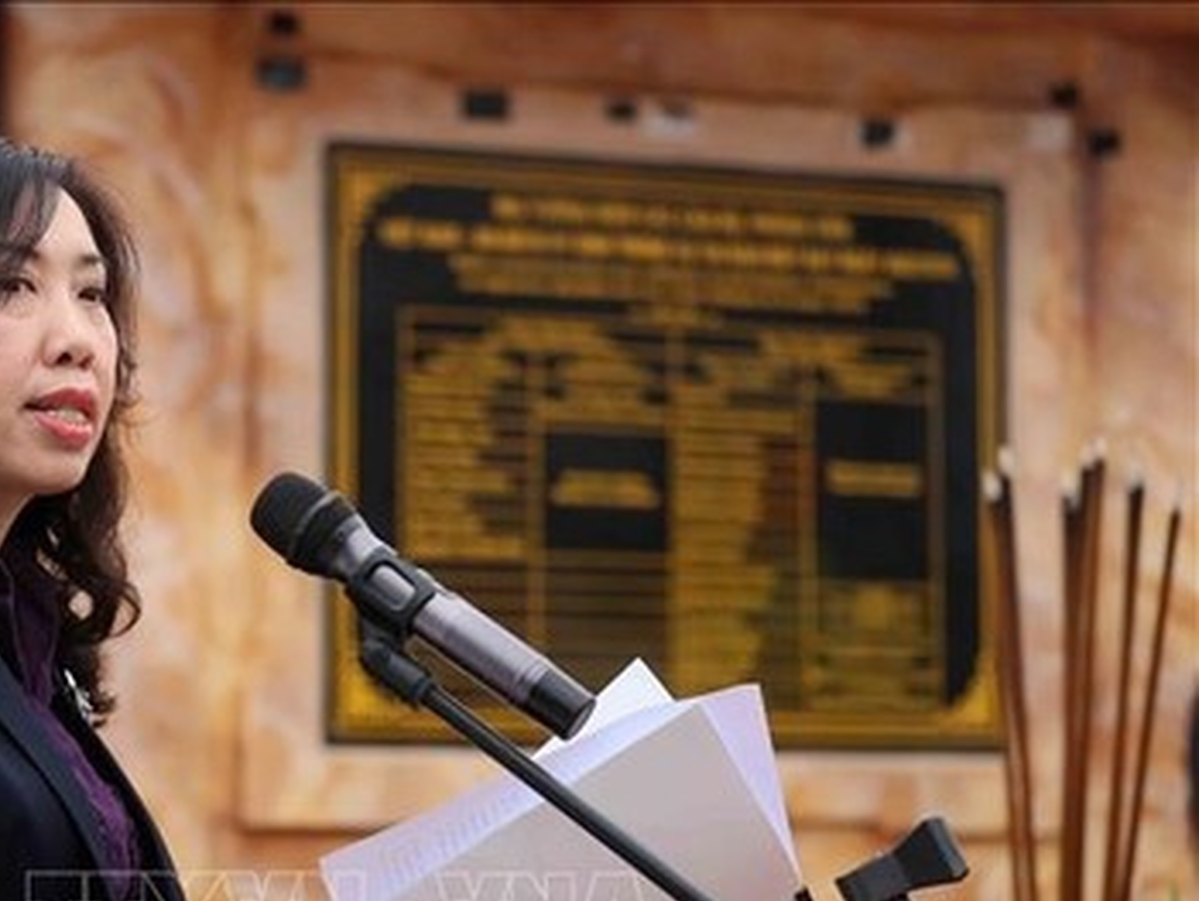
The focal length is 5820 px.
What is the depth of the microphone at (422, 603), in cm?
405.5
